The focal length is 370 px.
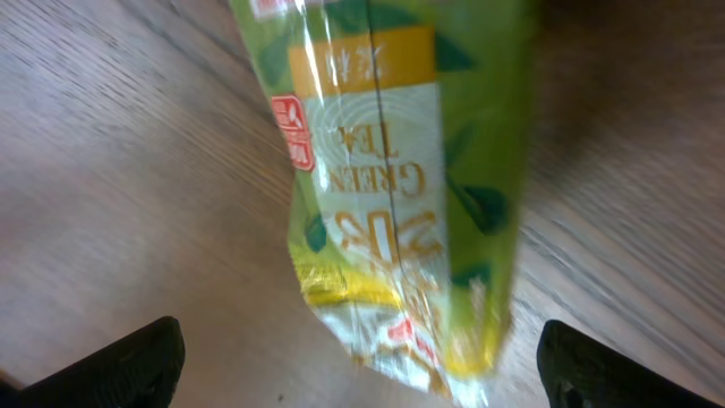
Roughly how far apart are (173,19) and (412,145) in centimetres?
9.8

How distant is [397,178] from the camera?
79mm

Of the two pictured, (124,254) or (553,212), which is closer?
(553,212)

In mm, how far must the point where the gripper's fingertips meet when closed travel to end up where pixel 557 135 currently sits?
80

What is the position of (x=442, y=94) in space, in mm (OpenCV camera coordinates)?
(16, -21, 71)

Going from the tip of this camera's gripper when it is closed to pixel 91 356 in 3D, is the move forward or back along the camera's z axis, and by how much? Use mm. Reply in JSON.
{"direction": "back", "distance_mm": 25}

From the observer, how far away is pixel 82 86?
14.1 centimetres

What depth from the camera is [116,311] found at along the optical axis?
19.9 cm

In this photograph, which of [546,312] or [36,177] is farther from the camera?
[36,177]

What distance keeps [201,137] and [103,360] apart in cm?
8.8

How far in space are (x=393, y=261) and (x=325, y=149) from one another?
0.100 feet

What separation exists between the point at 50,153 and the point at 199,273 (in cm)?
8.4

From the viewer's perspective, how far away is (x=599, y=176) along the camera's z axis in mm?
107

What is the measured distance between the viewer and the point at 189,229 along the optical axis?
158 mm

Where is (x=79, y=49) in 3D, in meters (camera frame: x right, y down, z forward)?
(-0.103, -0.056, 0.134)

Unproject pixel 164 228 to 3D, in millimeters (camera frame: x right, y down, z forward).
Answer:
(-86, 11, 162)

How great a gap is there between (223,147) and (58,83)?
0.241ft

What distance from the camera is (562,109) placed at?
0.335ft

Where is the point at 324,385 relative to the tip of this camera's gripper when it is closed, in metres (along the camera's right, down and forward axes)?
(-0.017, 0.055, 0.085)

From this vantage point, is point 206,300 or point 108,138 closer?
point 108,138

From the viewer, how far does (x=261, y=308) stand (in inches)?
6.60

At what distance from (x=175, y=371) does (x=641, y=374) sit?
0.10 m

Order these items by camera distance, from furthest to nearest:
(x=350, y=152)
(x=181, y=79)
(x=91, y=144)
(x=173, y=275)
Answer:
(x=173, y=275)
(x=91, y=144)
(x=181, y=79)
(x=350, y=152)

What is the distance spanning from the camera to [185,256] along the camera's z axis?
16.6cm

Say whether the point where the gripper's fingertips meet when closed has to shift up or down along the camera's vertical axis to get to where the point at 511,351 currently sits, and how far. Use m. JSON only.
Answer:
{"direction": "down", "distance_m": 0.023}

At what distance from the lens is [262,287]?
16.2 centimetres

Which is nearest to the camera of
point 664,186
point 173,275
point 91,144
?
point 664,186
